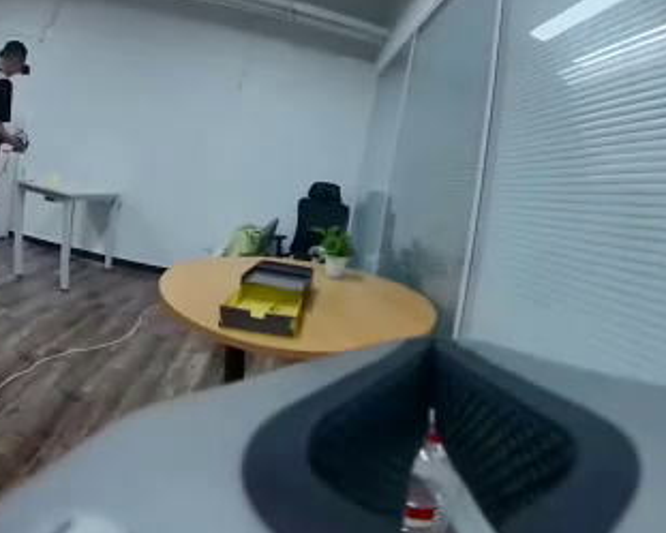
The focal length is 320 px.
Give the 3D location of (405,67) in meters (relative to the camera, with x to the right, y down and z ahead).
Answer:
(0.490, -1.465, 2.033)

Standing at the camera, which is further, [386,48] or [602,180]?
[386,48]

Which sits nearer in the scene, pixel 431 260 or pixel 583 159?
pixel 583 159

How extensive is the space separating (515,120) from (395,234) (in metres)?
1.137

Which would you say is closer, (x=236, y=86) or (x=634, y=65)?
(x=634, y=65)

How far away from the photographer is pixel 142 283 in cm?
301.2

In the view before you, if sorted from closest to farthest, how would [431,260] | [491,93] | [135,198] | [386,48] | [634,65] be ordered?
[634,65] < [491,93] < [431,260] < [386,48] < [135,198]

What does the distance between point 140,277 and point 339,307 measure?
2768mm

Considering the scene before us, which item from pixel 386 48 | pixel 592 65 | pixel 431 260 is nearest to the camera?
pixel 592 65

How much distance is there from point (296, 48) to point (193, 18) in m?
1.191

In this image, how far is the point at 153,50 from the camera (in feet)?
9.317

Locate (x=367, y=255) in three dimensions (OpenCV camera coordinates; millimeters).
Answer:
(260, -78, 2520)

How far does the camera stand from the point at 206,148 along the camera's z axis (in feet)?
10.379

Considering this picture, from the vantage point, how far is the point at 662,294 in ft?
1.365

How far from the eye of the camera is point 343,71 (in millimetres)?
3090

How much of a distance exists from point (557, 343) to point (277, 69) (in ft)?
11.323

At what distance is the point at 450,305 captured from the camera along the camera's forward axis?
1.223m

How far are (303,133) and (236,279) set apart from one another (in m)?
2.398

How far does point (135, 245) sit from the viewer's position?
332.4 cm

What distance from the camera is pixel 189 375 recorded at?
184.4cm

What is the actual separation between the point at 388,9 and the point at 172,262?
3.545m

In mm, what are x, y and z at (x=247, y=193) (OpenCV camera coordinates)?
(-894, -715, 3319)

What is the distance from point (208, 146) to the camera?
3.160 m
